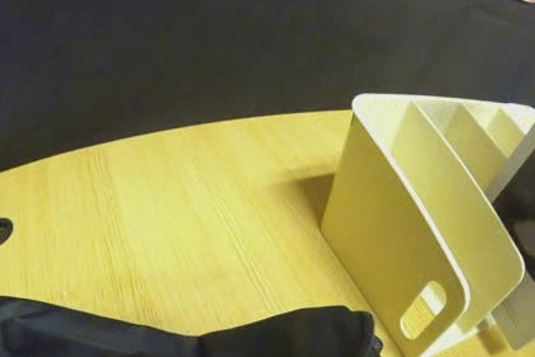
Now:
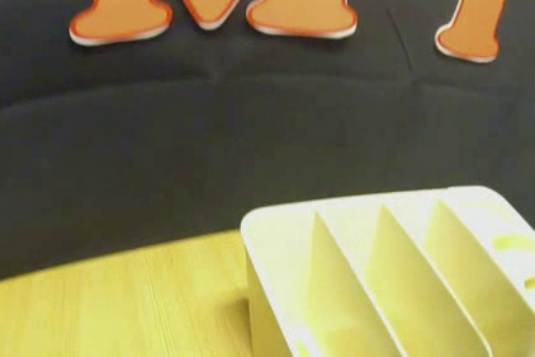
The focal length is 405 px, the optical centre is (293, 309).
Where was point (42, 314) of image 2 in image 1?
[68, 200]
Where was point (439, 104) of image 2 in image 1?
[482, 29]
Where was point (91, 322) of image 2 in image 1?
[136, 206]
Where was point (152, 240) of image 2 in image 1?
[187, 124]
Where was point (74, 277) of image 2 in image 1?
[101, 161]
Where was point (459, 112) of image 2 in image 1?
[497, 39]
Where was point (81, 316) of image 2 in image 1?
[122, 201]
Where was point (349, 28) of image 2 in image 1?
out of view
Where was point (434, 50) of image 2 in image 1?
out of view
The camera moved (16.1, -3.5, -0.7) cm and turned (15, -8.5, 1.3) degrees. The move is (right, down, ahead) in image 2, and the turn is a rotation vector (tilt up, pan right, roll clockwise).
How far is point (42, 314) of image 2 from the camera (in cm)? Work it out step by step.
Same point in image 1: (68, 200)
Lens distortion: too large to triangulate
Estimated depth ~ 54.1 cm
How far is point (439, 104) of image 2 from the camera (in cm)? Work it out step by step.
Same point in image 1: (482, 29)
Lens distortion: too large to triangulate
Estimated depth ~ 60.4 cm
